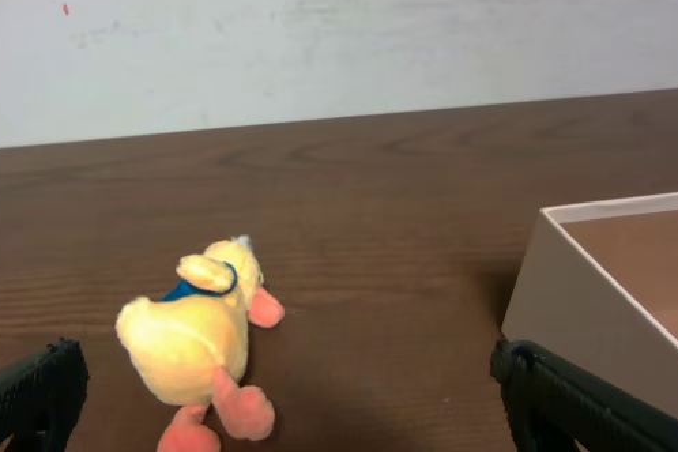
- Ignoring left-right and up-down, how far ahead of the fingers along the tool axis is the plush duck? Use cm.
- approximately 11.7 cm
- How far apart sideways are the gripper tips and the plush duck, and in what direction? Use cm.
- left by 5.7 cm
